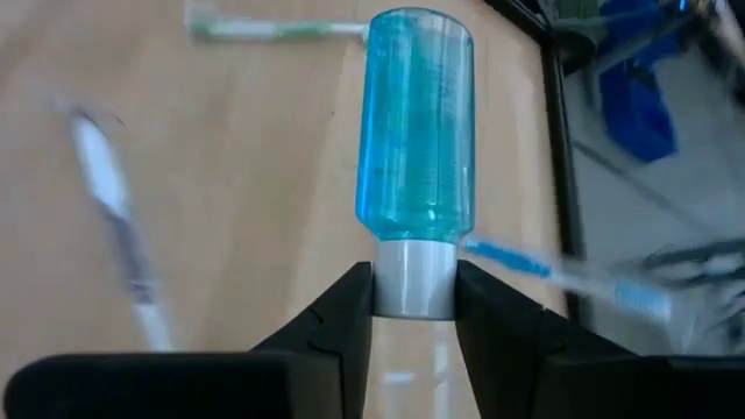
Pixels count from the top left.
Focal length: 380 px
Q1. How wide should I open the fingers to get around the white cap at x=417, y=262 (inches)?
A1. 0.8 in

Q2. Which one is more distant from the lens: the white cap at x=417, y=262 or the toothbrush at x=107, y=191?
[A] the toothbrush
[B] the white cap
A2. [A]

Q3. How much distance separates the camera from the small blue bottle at x=414, y=175?
[A] 8.6 in
[B] 3.7 in
[C] 5.7 in
[D] 2.4 in
A3. [B]

